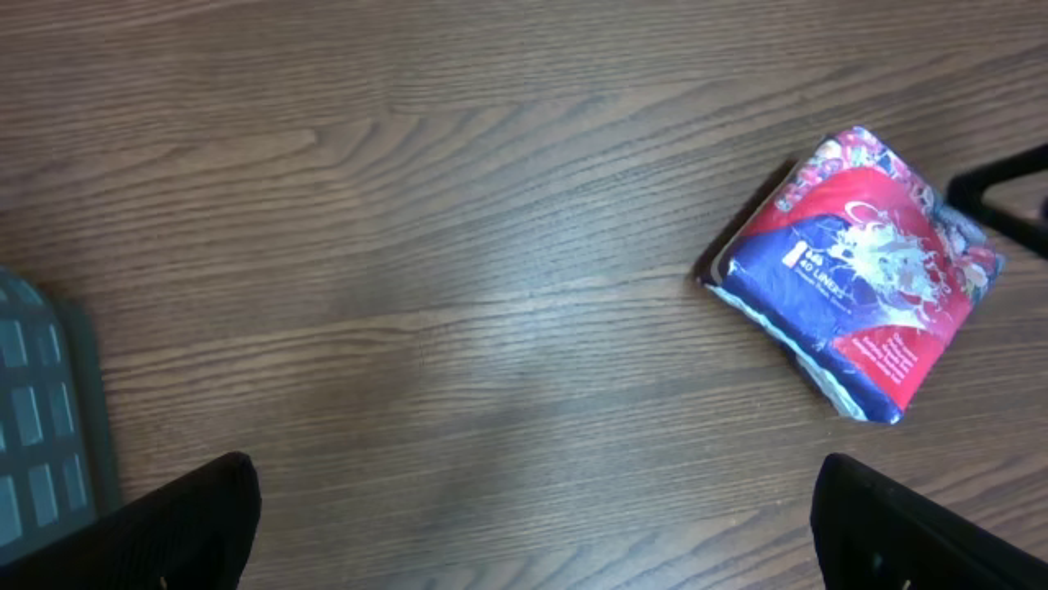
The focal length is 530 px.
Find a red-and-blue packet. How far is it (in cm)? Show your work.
Position in the image: (857, 267)
Endpoints: (773, 191), (942, 352)
Span in the image = √((942 - 773)² + (352 - 191)²) = 233 px
Physical span ≈ 12.9 cm
Distance from the camera = focal length × physical span / span in the image = 530 × 12.9 / 233 = 29.3 cm
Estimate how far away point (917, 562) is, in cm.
6.6
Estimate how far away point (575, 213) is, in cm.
34.6
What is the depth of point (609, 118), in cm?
35.2
